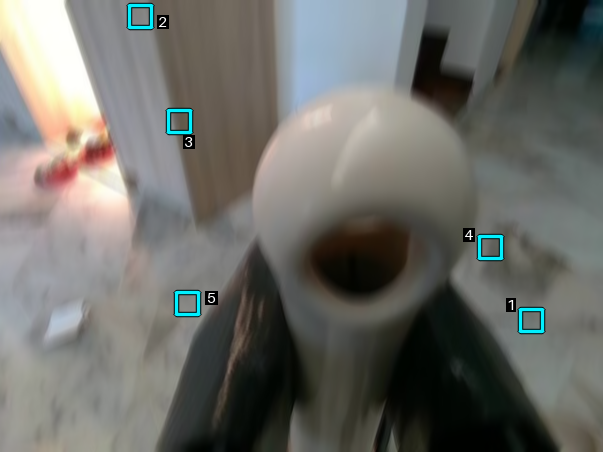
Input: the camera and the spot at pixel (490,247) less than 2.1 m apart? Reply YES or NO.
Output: YES
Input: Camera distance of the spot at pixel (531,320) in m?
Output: approx. 1.011 m
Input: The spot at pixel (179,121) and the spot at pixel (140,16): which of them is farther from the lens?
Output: the spot at pixel (179,121)
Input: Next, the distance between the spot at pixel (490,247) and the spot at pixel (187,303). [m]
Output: approx. 0.958 m
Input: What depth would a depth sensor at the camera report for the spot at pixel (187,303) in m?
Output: approx. 1.037 m
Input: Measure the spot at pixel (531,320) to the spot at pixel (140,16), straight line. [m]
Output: approx. 1.260 m
